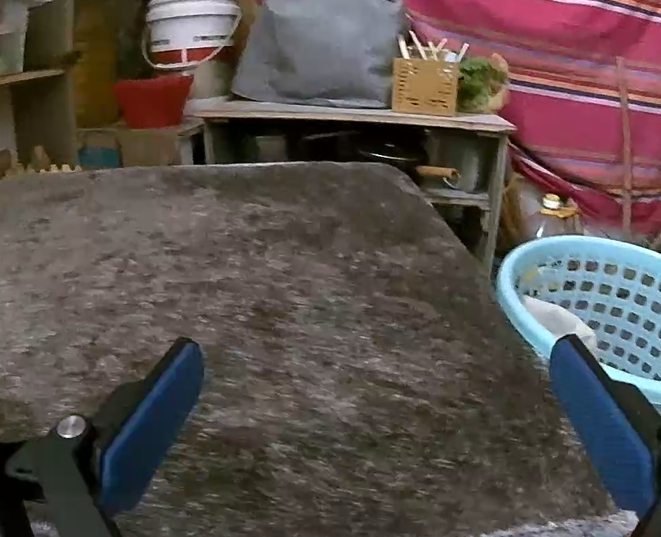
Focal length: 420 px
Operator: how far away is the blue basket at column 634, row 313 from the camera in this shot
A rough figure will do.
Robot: The camera is 38 centimeters from the blue basket at column 634, row 313.
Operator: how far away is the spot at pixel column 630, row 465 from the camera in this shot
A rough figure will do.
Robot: The camera is 6 centimeters from the spot at pixel column 630, row 465.
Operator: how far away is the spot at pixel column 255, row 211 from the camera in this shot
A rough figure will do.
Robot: The camera is 49 centimeters from the spot at pixel column 255, row 211.
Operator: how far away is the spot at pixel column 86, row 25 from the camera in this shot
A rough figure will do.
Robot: The camera is 87 centimeters from the spot at pixel column 86, row 25.
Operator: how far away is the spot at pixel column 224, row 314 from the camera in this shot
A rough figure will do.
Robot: The camera is 31 centimeters from the spot at pixel column 224, row 314.
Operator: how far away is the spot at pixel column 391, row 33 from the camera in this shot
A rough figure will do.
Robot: The camera is 89 centimeters from the spot at pixel column 391, row 33.
